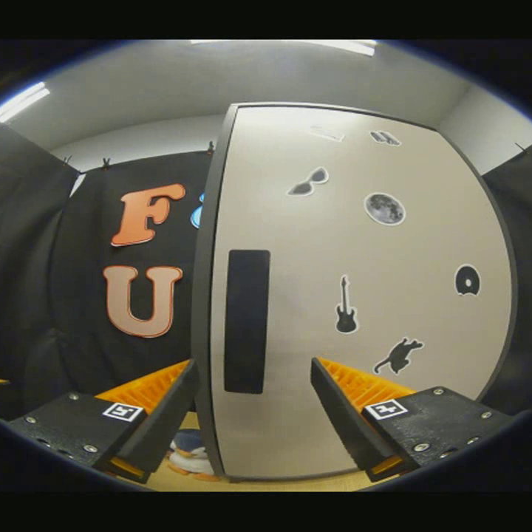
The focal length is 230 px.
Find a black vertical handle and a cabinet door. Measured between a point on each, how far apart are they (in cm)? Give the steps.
Black vertical handle: pixel (247, 321), depth: about 20.5 cm
Cabinet door: pixel (362, 295), depth: about 20.2 cm
Difference across the image: about 11.0 cm
Depth difference = 20.5 - 20.2 = 0.3 cm
Total distance = sqrt(difference across the image^2 + depth difference^2) = sqrt(11.0^2 + 0.3^2) = 11.0 cm
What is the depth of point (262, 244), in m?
0.225
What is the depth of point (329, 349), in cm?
19.3
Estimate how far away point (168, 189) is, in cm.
80.0
